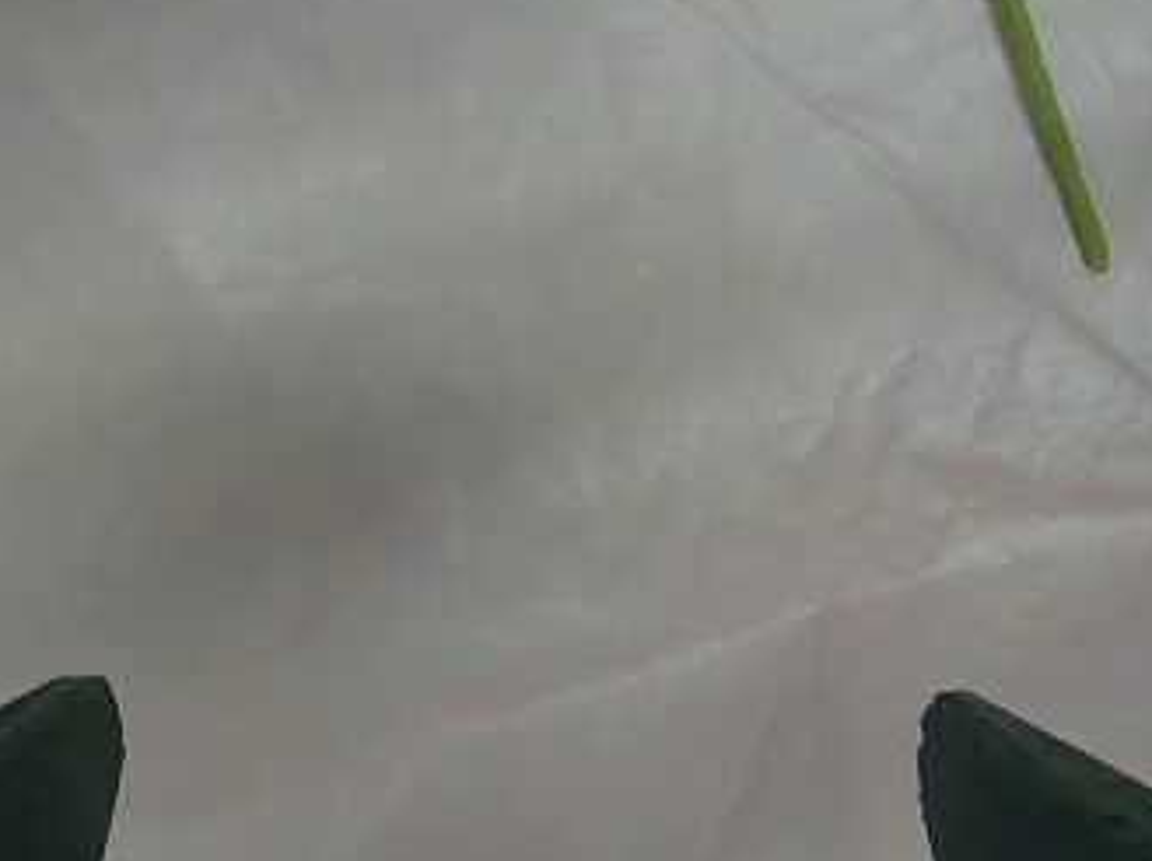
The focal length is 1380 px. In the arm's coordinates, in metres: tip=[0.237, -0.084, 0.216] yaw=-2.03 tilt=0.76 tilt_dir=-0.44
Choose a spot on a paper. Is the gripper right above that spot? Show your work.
Paper: pixel (400, 257)
Spot straight below the gripper: (535, 530)
Gap right in the picture ≈ -0.032 m
Gap up in the picture ≈ 0.065 m
Picture right, in the arm's axes = (cos(yaw), sin(yaw)) = (cos(-2.03), sin(-2.03)) = (-0.443, -0.896)
Picture up, in the arm's axes = (-sin(yaw), cos(yaw)) = (0.896, -0.443)
Move = gap right × picture right + gap up × picture up = -0.032 × (-0.443, -0.896) + 0.065 × (0.896, -0.443) = (0.072, 0.000) m
Goal = tip + move = (0.237, -0.084) + (0.072, 0.000) = (0.309, -0.084) m
Length of the move = √(0.072² + 0.000²) = 0.072 m
Lined up (within 0.02 m)? 0.072 ≥ 0.02, so no
